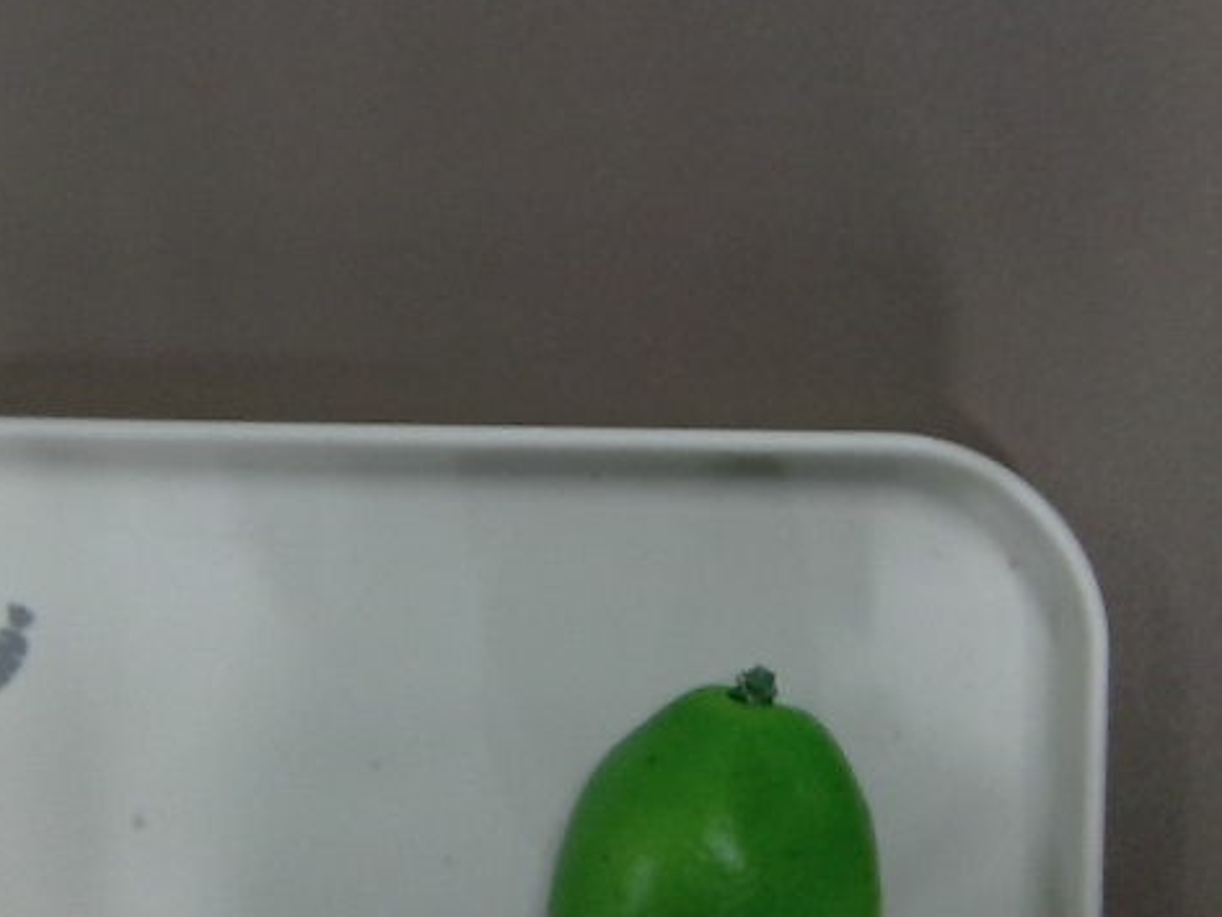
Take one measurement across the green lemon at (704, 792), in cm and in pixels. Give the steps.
Physical size ≈ 4.3 cm
Endpoints: (581, 792), (860, 792)
Apparent size = 860 - 581 = 279 px
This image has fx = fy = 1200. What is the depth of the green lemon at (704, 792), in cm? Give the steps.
Depth = focal length · physical size / apparent size = 1200 · 4.3 / 279 = 18.5 cm
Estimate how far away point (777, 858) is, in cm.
16.8
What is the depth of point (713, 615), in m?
0.21
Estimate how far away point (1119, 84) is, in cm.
19.7
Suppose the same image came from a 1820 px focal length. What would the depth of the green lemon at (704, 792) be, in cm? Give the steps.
Depth = focal length · physical size / apparent size = 1820 · 4.3 / 279 = 28.1 cm
